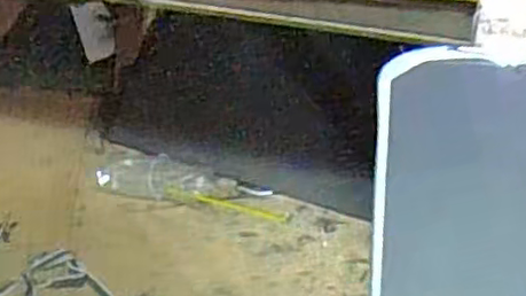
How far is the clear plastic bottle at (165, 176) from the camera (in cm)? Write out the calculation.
Edge pixels: (95, 169), (238, 193)
True size ≈ 29.3 cm
Size in pixels = √((238 - 95)² + (193 - 169)²) = 145 px
Focal length ≈ 710 px
Depth = focal length × true size / size in pixels = 710 × 29.3 / 145 = 143.5 cm
